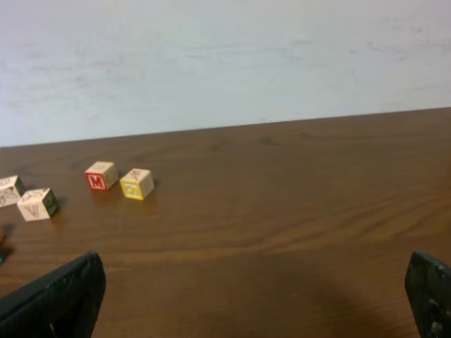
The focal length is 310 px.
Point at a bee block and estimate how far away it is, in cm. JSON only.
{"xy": [37, 205], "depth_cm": 37.9}
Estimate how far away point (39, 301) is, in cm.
6.7
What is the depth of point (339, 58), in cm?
57.1
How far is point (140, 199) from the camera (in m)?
0.417
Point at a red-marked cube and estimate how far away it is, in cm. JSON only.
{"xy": [101, 173], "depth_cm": 42.3}
